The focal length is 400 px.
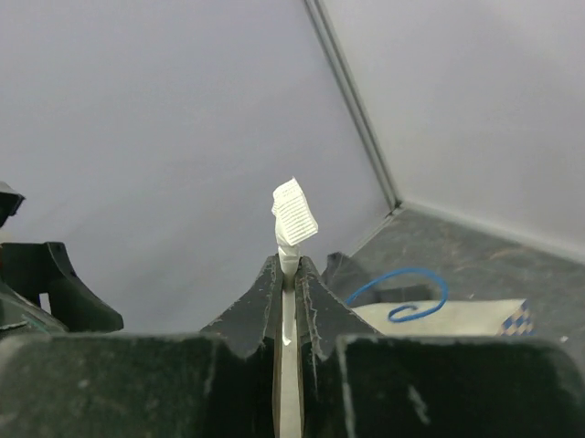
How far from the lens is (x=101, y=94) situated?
683 millimetres

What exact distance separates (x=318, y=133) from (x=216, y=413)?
908mm

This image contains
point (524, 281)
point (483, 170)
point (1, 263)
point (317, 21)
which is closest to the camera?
point (1, 263)

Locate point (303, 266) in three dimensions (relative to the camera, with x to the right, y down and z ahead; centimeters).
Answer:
(0.3, 1.5, 12.7)

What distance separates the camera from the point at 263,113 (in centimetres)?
83.5

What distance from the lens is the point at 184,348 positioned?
0.03 meters

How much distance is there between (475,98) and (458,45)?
94mm

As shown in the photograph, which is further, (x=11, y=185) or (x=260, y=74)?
(x=260, y=74)

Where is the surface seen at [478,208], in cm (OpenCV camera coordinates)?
(39.4, -2.2, 83.1)

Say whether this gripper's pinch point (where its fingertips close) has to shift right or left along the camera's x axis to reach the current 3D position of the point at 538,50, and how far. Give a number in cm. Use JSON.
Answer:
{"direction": "right", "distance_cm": 34.0}

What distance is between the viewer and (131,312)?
2.655 ft

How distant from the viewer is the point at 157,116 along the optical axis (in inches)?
29.01

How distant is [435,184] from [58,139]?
0.76 metres

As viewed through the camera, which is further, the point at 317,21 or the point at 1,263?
the point at 317,21

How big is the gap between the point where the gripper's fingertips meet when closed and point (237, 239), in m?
0.74

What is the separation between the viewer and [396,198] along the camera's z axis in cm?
105.1

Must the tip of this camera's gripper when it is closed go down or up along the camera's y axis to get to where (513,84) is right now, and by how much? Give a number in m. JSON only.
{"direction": "up", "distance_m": 0.223}

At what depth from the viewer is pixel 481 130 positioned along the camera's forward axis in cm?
69.8

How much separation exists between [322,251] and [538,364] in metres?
0.98

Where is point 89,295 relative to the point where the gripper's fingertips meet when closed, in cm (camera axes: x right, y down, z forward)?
(-19.0, 5.4, 22.0)

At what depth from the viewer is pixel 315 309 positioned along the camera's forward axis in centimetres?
9.3

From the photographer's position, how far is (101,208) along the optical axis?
0.73 m

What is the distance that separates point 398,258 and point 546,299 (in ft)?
0.98

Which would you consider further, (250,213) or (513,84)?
(250,213)

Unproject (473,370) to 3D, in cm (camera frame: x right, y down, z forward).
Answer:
(1.5, 1.2, 3.2)

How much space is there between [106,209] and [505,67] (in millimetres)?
716

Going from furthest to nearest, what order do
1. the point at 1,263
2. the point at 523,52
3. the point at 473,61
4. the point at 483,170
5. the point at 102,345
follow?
the point at 483,170, the point at 473,61, the point at 523,52, the point at 1,263, the point at 102,345
